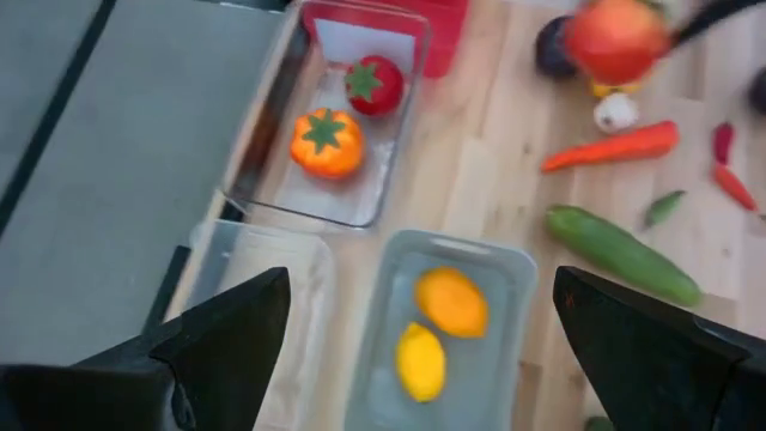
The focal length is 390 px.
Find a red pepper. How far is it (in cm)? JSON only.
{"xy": [724, 131], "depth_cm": 43.3}
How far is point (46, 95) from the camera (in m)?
1.547
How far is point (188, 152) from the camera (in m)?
1.431
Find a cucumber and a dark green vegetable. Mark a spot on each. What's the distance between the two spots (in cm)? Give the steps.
Cucumber: at (591, 237), depth ≈ 38.3 cm
Dark green vegetable: at (663, 205), depth ≈ 41.4 cm
Offset across the image ≈ 10.1 cm
Depth offset = 41.4 - 38.3 = 3.1 cm
Distance = √(offset across the image² + depth offset²) = √(10.1² + 3.1²) = 10.6 cm
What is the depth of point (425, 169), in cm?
45.5
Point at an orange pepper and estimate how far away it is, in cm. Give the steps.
Location: (328, 138)
Opposite edges: (291, 143), (364, 143)
Apparent size = 364 - 291 = 73 px
Real size ≈ 7.7 cm
Depth = focal length · real size / apparent size = 390 · 7.7 / 73 = 41.1 cm
